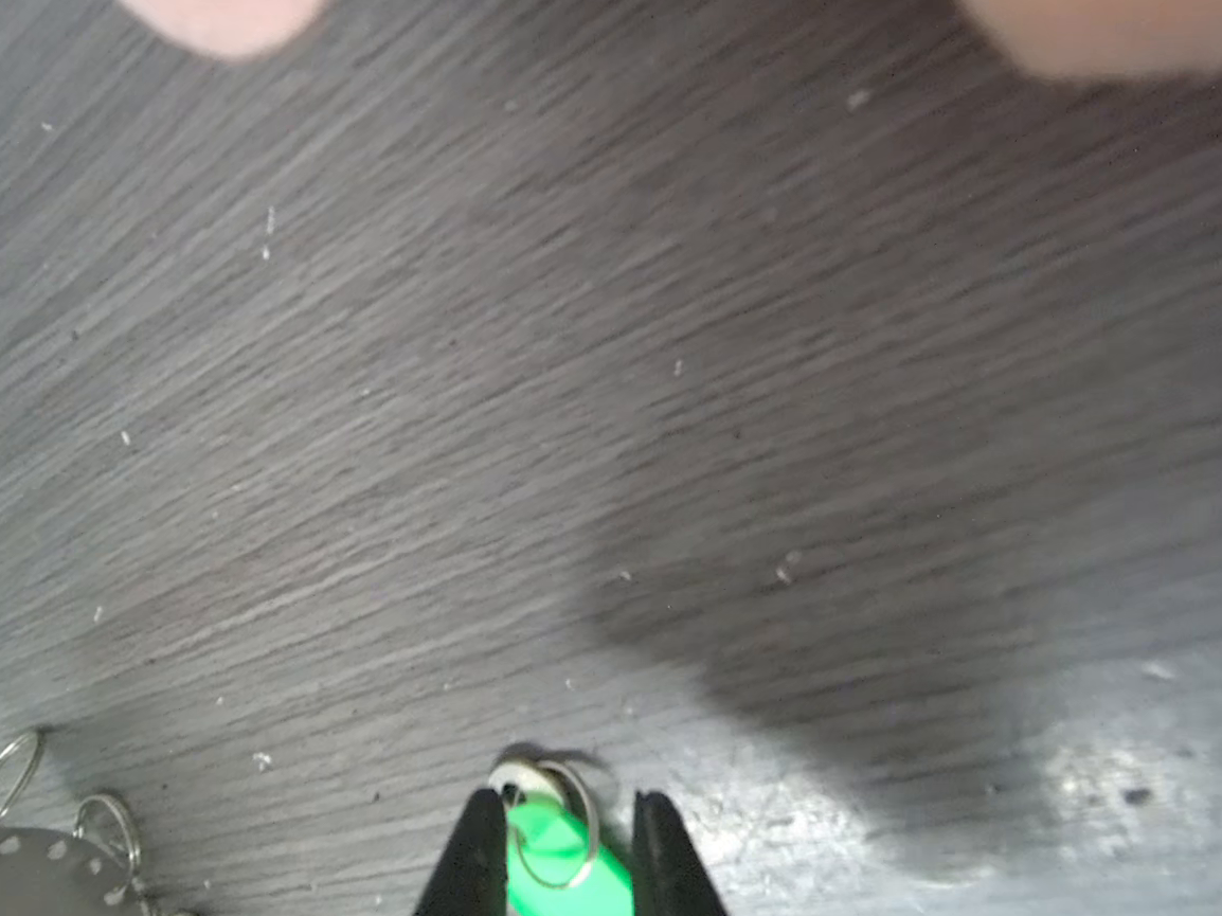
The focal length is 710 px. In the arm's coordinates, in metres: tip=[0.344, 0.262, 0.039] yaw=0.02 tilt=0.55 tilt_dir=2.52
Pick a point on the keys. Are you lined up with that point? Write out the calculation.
Keys: pixel (573, 887)
Going straight down, the gripper lands at: (629, 731)
Error right in the picture ≈ -0.009 m
Error up in the picture ≈ -0.027 m
Picture right, in the arm's axes = (cos(yaw), sin(yaw)) = (cos(0.02), sin(0.02)) = (1.000, 0.020)
Picture up, in the arm's axes = (-sin(yaw), cos(yaw)) = (-0.020, 1.000)
Move = error right · picture right + error up · picture up = -0.009 · (1.000, 0.020) + (-0.027) · (-0.020, 1.000) = (-0.008, -0.027) m
Goal = tip + move = (0.344, 0.262) + (-0.008, -0.027) = (0.336, 0.235) m
Length of the move = √((-0.008)² + (-0.027)²) = 0.028 m
Lined up (within 0.02 m)? 0.028 ≥ 0.02, so no
